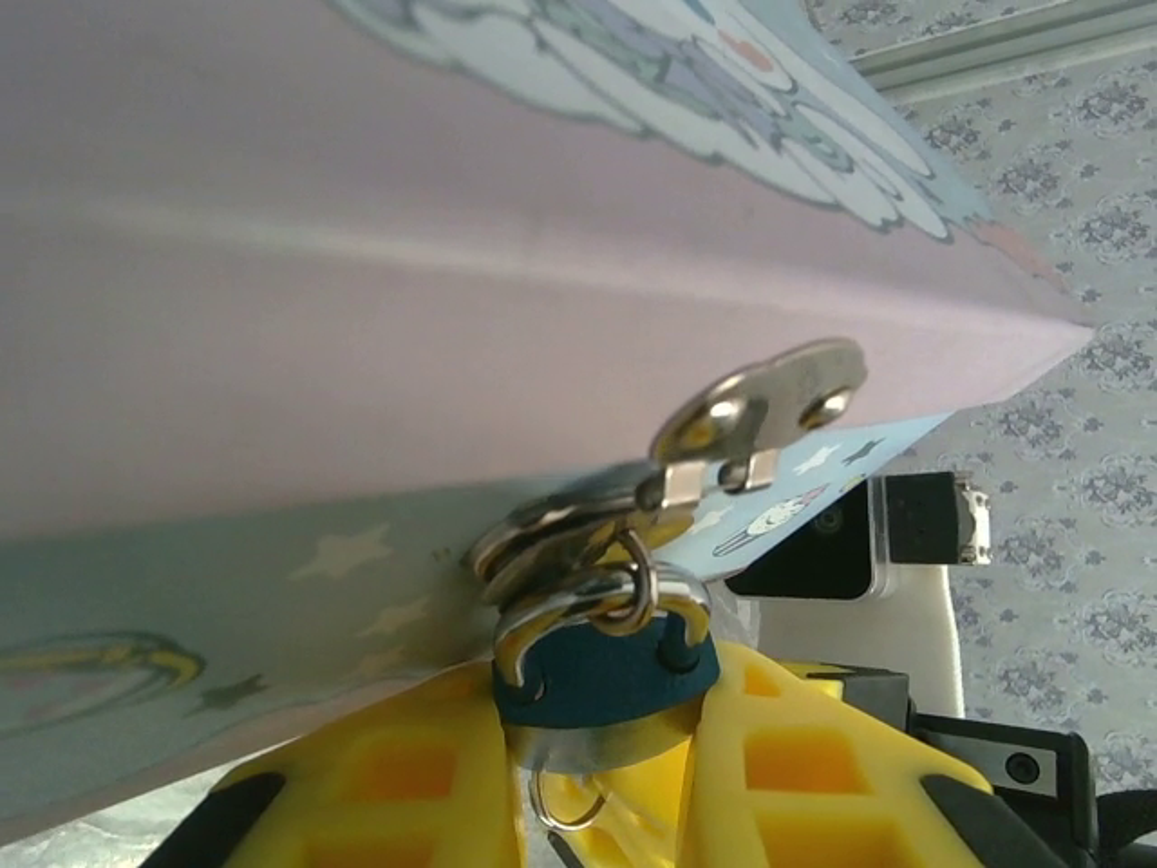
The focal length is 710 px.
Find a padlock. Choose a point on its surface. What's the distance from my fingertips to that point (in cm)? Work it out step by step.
Where the fingertips would meet: pixel (597, 702), depth: about 9.3 cm
Padlock: pixel (601, 664), depth: about 7.3 cm
Forward = object depth - fingertip depth = 7.3 - 9.3 = -2.0 cm
Right of the fingertips: about 0.0 cm
Down from the fingertips: about -1.1 cm
Total distance = sqrt(forward^2 + right^2 + down^2) = sqrt((-2.0)^2 + 0.0^2 + (-1.1)^2) = 2.3 cm
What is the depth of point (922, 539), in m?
0.17
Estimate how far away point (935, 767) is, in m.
0.06
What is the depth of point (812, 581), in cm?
18.2
